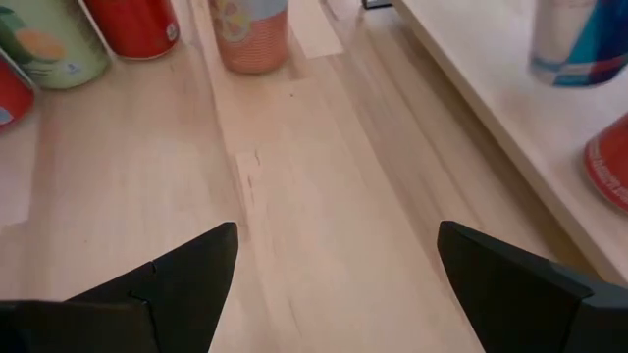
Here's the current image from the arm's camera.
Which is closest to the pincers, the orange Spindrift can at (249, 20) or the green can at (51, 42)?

the orange Spindrift can

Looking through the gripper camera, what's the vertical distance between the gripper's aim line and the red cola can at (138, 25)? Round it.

up by 3 inches

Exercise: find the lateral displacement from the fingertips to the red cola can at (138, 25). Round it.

left by 6 inches

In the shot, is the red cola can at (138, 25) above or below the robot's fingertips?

above

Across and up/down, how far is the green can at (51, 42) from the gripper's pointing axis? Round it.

left by 8 inches; up by 3 inches

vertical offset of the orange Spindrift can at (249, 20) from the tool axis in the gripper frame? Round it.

up by 3 inches

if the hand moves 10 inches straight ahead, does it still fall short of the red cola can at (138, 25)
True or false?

false

